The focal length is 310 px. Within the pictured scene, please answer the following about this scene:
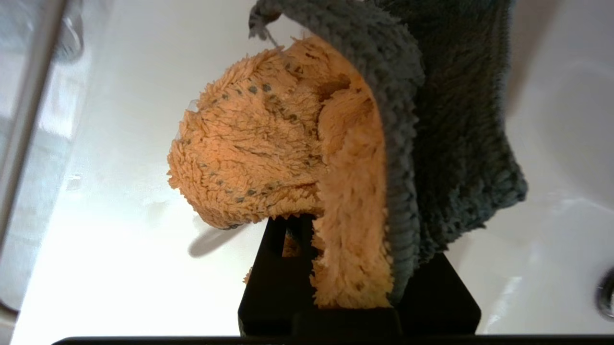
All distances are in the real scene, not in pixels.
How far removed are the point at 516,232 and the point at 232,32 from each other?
28.3cm

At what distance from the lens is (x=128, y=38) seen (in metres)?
0.214

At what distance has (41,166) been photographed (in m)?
0.223

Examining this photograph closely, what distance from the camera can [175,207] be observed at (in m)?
0.235

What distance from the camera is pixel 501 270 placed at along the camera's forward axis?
0.903 feet

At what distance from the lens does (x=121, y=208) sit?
0.761 feet

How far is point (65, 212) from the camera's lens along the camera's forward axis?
0.751 ft

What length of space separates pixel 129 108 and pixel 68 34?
0.205ft

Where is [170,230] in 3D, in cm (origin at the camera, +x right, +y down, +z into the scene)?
(-10.6, 4.1, 23.8)

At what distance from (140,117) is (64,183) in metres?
0.075

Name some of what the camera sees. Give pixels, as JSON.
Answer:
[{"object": "towel", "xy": [297, 162]}]

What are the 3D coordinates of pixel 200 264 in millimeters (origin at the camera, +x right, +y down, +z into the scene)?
(-85, 69, 244)

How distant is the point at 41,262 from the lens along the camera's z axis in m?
0.234

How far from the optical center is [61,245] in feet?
0.763

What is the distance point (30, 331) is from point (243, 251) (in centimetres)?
18.0
